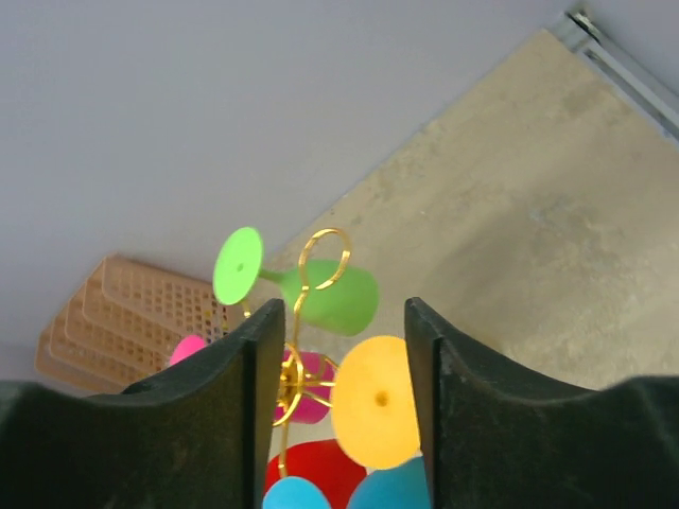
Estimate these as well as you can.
estimated depth of the surface at (x=33, y=305) (cm) ... 82.8
camera-to-surface at (x=298, y=227) distance (cm) ... 83.3
the surface at (x=564, y=93) farther than the surface at (x=537, y=382) by (cm) ... 47.6
viewer distance to the surface at (x=284, y=469) (cm) ... 39.4
dist the surface at (x=340, y=157) to the surface at (x=298, y=227) (cm) ... 18.1
